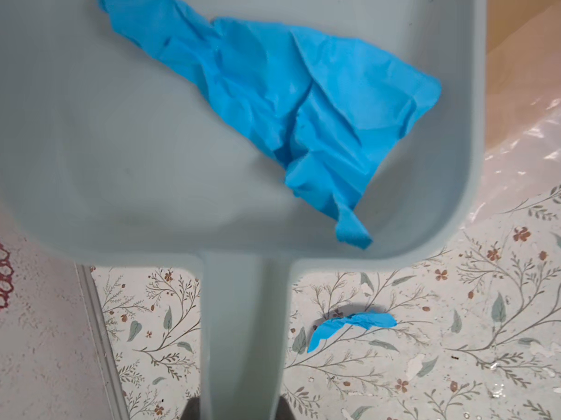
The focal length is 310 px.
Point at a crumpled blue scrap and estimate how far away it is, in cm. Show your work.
Pixel: (275, 104)
Edges: (113, 30), (386, 157)
Apparent size = √((386 − 113)² + (157 − 30)²) = 301 px
Physical size ≈ 9.0 cm
Distance from the camera = focal length × physical size / apparent size = 310 × 9.0 / 301 = 9.3 cm
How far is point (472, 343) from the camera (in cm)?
36.0
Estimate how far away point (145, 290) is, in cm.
48.7
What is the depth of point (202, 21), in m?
0.092
